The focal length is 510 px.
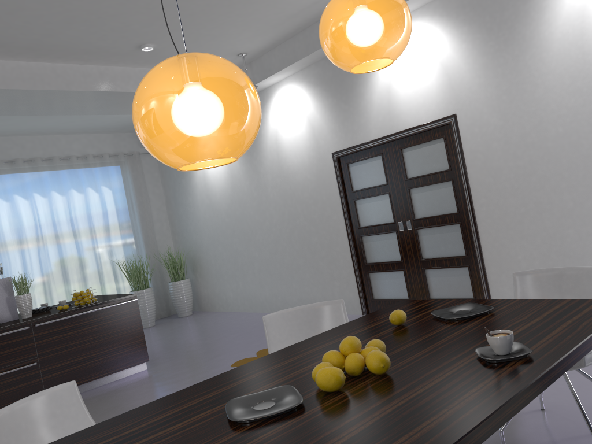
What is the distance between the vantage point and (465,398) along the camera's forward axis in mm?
1346

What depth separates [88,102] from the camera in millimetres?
6238

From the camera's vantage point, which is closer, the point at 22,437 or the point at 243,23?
the point at 22,437

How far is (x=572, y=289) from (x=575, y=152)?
6.75 feet

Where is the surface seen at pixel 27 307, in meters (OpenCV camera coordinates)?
(-2.74, 0.87, 5.24)

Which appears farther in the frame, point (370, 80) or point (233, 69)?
point (370, 80)

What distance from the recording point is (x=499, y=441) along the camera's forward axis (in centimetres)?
265

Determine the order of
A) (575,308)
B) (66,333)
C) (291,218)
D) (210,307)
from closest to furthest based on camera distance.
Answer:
(575,308)
(66,333)
(291,218)
(210,307)

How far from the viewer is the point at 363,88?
588cm

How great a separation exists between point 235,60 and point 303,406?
19.2 feet

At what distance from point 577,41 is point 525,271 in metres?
2.40

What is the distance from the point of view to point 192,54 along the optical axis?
1347 mm

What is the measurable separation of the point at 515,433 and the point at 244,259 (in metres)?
5.81

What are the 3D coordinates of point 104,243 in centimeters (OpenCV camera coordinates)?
(-333, 38, 890)

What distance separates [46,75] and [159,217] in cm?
447

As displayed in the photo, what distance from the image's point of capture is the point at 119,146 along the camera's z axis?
30.8 feet

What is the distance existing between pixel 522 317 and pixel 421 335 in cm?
40

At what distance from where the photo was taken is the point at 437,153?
5.33 m

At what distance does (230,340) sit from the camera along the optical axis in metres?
6.38

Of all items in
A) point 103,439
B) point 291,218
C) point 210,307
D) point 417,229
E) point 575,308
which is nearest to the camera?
point 103,439

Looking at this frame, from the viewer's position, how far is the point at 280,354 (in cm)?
216

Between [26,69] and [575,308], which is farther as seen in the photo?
[26,69]

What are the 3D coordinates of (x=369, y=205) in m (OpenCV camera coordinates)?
(0.88, -0.20, 6.12)
